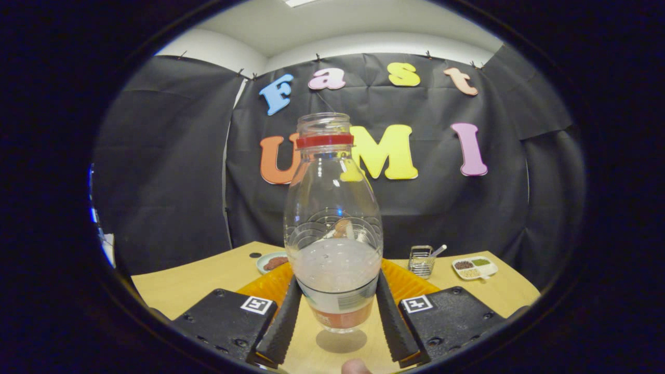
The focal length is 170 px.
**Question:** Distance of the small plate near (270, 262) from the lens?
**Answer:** I'd estimate 0.538 m.

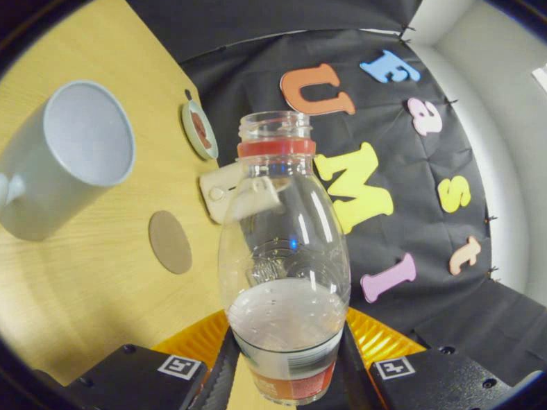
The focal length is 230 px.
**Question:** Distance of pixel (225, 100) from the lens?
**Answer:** I'd estimate 0.838 m.

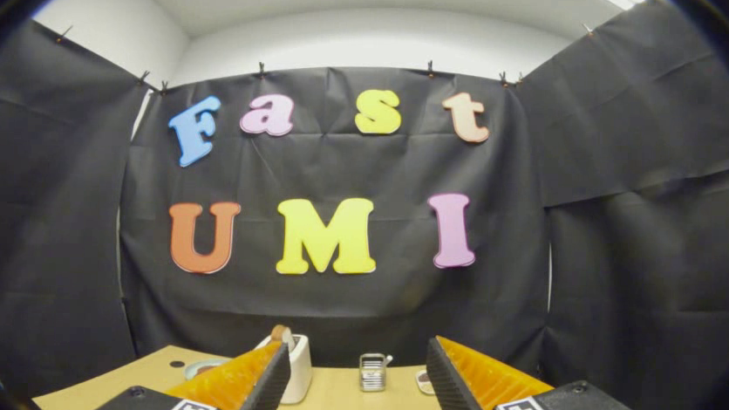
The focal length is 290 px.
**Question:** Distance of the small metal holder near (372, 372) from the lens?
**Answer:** I'd estimate 0.624 m.

